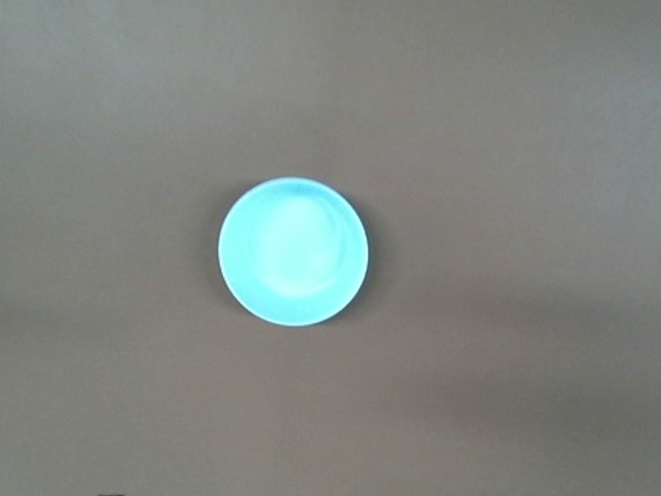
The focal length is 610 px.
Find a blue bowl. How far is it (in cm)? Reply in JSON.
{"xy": [292, 244], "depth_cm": 52.0}
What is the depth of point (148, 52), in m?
0.49
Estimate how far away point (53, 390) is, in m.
0.56
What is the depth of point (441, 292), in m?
0.53
